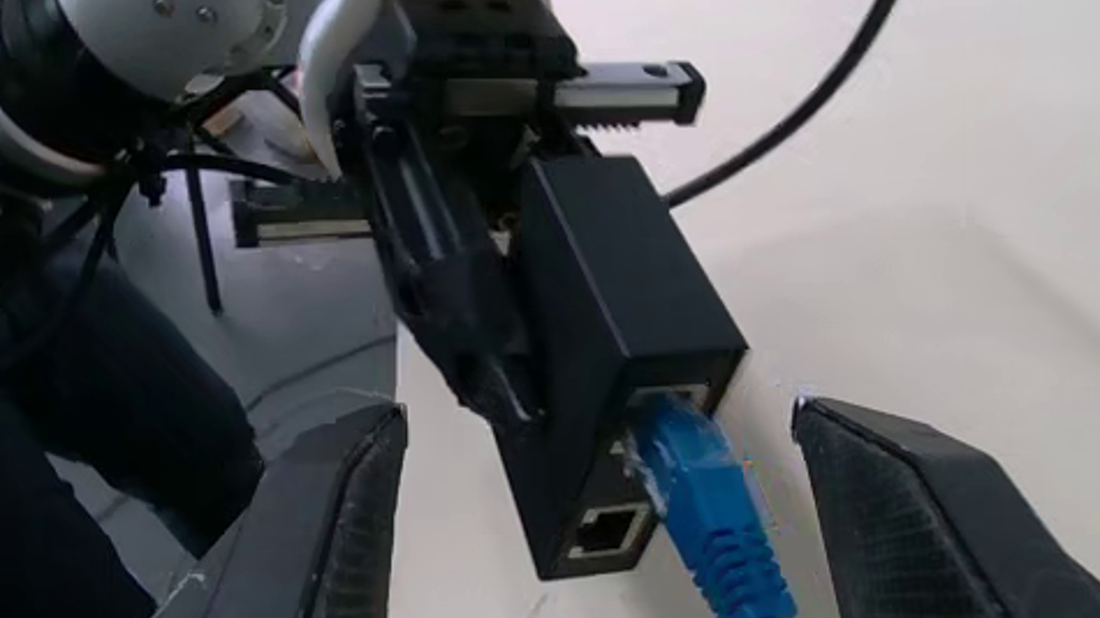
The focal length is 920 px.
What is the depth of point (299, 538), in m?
0.071
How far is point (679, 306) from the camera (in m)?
0.129
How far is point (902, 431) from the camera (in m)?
0.086
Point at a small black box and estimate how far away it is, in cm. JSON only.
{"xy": [631, 320], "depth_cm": 12.5}
